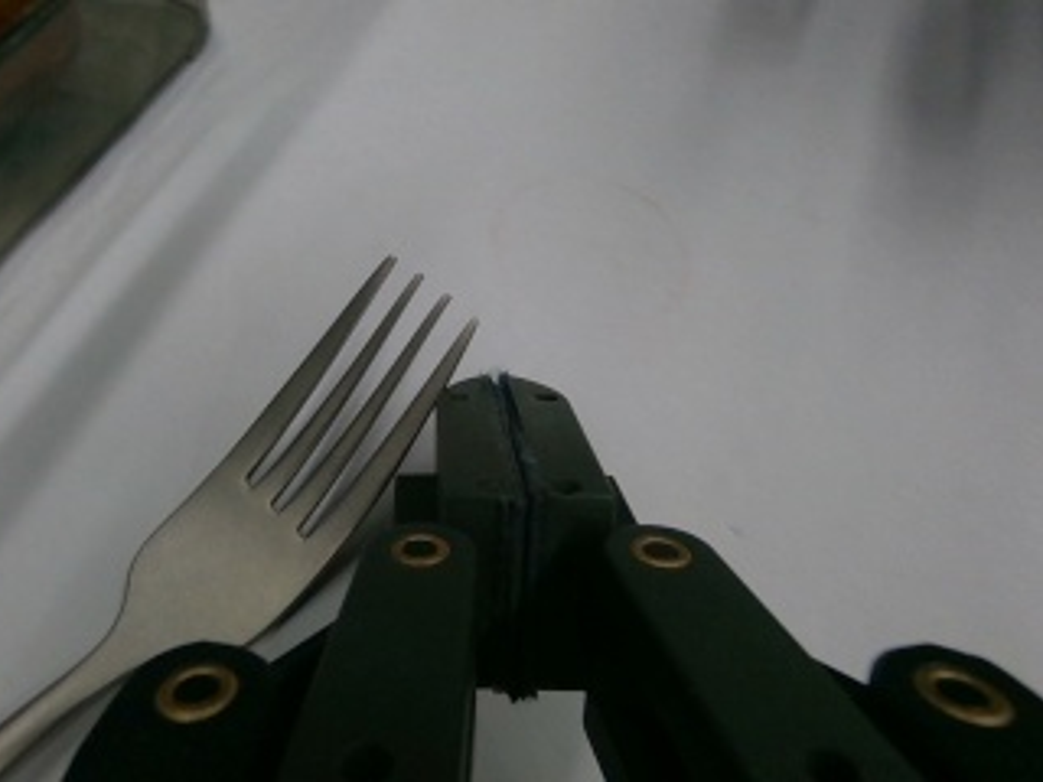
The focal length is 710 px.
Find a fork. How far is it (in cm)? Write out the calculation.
Location: (229, 562)
Edges: (170, 517), (283, 615)
Size in pixels = √((283 − 170)² + (615 − 517)²) = 150 px
Physical size ≈ 2.3 cm
Distance from the camera = focal length × physical size / size in pixels = 710 × 2.3 / 150 = 10.9 cm
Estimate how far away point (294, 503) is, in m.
0.11
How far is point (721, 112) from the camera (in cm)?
16.3
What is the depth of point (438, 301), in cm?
13.1
